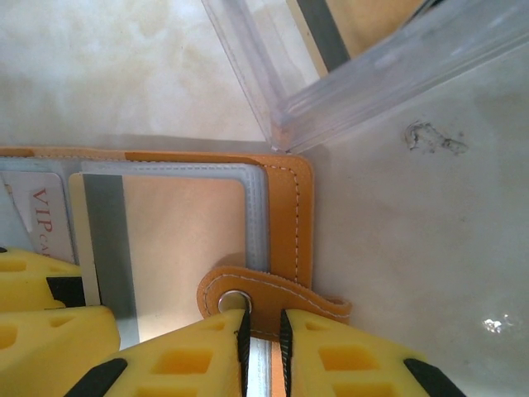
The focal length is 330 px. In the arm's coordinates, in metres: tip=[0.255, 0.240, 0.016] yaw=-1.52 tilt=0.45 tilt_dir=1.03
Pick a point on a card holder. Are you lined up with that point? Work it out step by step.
Card holder: at (286, 216)
Where the gripper would land: (266, 324)
Gap right in the picture ≈ 0.006 m
Gap up in the picture ≈ 0.032 m
Picture right, in the arm's axes = (cos(yaw), sin(yaw)) = (cos(-1.52), sin(-1.52)) = (0.051, -0.999)
Picture up, in the arm's axes = (-sin(yaw), cos(yaw)) = (0.999, 0.051)
Move = gap right × picture right + gap up × picture up = 0.006 × (0.051, -0.999) + 0.032 × (0.999, 0.051) = (0.032, -0.004) m
New position = tip + move = (0.255, 0.240) + (0.032, -0.004) = (0.287, 0.236) m
Length of the move = √(0.032² + (-0.004)²) = 0.032 m
Lined up (within 0.02 m)? 0.032 ≥ 0.02, so no
